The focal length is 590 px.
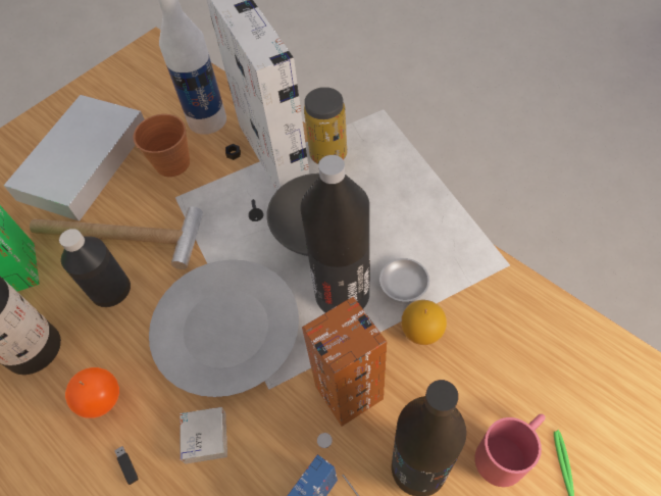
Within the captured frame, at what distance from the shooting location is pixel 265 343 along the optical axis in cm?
90.0

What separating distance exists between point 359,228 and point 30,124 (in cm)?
81.0

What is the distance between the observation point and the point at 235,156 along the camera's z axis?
1.106m

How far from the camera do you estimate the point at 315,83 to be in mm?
2091

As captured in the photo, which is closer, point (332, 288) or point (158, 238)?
point (332, 288)

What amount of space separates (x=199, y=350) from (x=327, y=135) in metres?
0.415

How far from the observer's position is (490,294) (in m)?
0.930

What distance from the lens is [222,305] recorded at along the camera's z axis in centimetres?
94.1

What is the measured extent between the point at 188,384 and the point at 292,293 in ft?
0.676

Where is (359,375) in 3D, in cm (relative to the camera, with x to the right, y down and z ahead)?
(3.5, 15.3, 70.7)

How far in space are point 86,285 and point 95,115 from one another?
15.41 inches

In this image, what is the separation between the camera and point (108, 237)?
1.012 meters

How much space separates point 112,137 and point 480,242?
2.254ft

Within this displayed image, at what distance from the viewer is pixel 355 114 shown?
6.556 ft

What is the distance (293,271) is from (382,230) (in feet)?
0.551

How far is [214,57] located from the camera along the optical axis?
2193 millimetres

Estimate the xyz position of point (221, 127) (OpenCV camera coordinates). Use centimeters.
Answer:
(-21.0, -23.4, 115.7)

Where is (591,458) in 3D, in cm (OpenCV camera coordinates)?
(35.3, 28.5, 78.7)

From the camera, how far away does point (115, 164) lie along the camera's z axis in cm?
110.5
